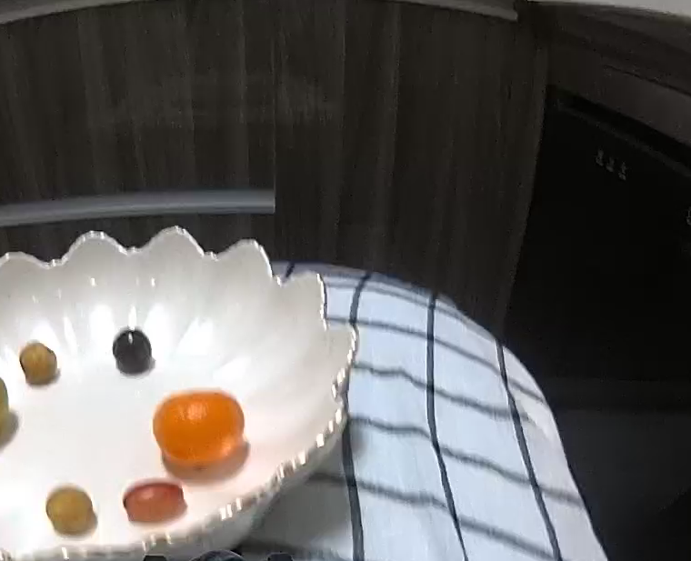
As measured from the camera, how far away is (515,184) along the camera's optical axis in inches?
35.27

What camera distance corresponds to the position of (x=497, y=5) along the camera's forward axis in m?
0.76

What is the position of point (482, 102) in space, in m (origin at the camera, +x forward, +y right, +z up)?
(0.832, 0.220, 0.283)

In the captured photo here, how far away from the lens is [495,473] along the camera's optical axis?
0.29 metres

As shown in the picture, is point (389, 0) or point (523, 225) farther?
point (523, 225)

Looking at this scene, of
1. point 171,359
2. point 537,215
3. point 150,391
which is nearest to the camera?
point 150,391

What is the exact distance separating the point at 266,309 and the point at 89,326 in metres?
0.13

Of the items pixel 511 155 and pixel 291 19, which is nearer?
pixel 291 19

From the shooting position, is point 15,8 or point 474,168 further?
point 474,168

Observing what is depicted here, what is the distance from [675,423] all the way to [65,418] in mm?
562

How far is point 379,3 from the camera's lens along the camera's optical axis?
75.0cm

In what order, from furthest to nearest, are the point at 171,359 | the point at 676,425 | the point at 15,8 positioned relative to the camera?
the point at 15,8 > the point at 676,425 > the point at 171,359

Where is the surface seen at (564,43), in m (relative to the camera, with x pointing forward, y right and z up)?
(0.721, 0.327, 0.354)

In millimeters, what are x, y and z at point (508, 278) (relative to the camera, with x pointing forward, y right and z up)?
(973, 290, 14)

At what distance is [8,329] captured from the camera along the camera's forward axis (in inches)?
13.34

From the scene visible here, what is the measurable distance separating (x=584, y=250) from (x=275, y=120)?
46.6 cm

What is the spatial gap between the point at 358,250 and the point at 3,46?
2.127 feet

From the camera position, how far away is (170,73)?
759 millimetres

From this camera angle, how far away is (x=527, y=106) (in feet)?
2.75

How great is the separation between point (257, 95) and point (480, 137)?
342 mm

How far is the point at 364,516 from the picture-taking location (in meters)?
0.26

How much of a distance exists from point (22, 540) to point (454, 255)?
2.707 feet

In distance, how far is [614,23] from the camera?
0.59 m
